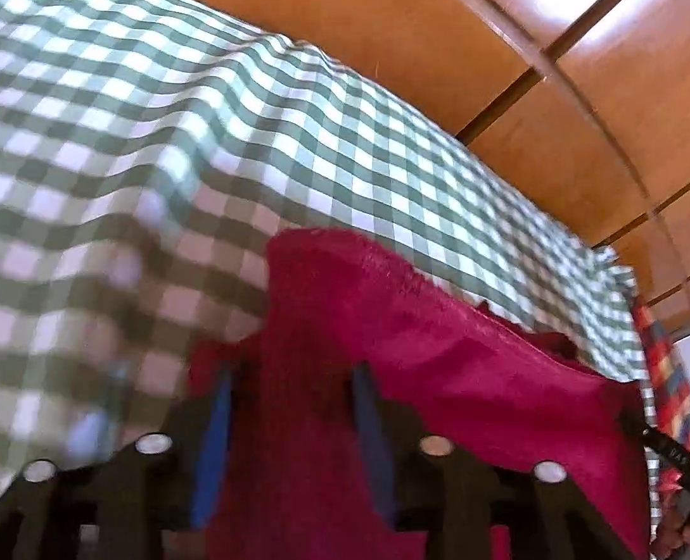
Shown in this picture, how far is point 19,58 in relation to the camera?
0.14 m

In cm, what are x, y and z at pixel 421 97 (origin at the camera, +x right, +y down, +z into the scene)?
(9.2, -20.6, 40.5)

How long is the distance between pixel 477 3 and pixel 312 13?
0.548 feet

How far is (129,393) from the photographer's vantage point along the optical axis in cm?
11.7

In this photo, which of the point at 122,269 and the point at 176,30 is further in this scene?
the point at 176,30

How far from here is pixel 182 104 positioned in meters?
0.18

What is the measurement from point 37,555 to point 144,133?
0.19 meters

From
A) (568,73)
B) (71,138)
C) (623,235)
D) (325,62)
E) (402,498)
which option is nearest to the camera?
(402,498)

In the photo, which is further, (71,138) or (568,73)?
(568,73)

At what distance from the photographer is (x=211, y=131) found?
0.18 metres

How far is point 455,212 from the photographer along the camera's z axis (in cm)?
29.7

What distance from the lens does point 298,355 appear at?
0.13 metres

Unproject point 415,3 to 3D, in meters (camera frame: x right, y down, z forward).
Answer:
(0.079, -0.268, 0.309)

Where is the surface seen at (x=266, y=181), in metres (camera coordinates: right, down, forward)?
(-0.041, -0.052, 0.201)

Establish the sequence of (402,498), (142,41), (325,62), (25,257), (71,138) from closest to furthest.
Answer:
1. (402,498)
2. (25,257)
3. (71,138)
4. (142,41)
5. (325,62)

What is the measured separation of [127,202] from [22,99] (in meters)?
0.10

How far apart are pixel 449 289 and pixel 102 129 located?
22.2 centimetres

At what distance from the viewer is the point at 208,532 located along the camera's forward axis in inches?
4.26

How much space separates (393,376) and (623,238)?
668 mm

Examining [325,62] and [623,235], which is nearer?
[325,62]

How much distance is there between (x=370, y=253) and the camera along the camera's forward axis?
0.15m

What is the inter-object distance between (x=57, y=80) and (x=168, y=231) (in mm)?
126

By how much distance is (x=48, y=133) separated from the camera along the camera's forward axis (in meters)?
0.14
